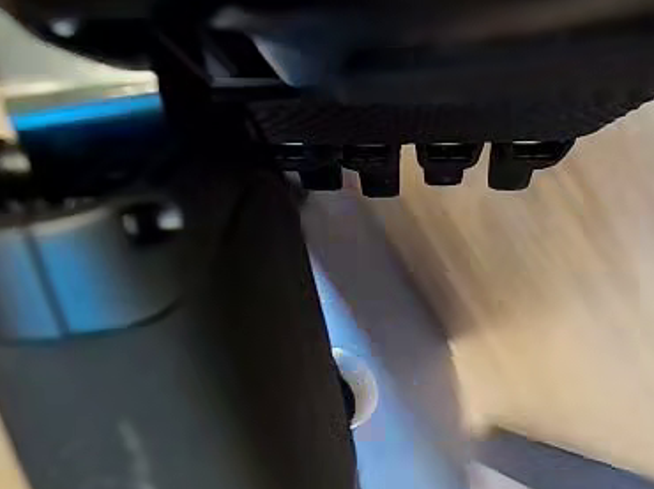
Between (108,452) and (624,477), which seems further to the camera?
(624,477)

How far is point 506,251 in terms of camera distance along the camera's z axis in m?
0.211

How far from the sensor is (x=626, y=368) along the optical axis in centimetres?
18.4

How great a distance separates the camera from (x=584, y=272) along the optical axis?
0.180 metres

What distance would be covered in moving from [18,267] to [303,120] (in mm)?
36

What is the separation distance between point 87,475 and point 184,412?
0.012 metres

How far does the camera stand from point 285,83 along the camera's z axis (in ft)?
0.193

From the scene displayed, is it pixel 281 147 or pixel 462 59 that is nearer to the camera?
pixel 462 59

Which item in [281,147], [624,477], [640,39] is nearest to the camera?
[640,39]

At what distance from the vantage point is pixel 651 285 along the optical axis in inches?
6.15

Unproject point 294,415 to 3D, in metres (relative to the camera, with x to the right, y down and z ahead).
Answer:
(-0.004, 0.021, 0.064)

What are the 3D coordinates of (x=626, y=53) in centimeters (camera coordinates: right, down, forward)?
(2.9, -1.9, 5.0)

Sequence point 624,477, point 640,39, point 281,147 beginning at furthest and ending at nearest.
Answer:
point 624,477 → point 281,147 → point 640,39

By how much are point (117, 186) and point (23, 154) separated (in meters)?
0.011

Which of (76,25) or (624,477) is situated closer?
(76,25)

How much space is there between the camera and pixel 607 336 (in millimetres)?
186

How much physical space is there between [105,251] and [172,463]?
2.2 centimetres

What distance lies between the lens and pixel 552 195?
0.176 m

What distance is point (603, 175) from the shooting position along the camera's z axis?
155 mm

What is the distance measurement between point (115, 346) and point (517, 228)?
0.173m

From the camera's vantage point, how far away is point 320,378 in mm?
74

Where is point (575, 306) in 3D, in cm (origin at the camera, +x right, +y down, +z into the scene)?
(9.5, 2.3, 19.3)

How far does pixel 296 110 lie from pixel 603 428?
215 mm
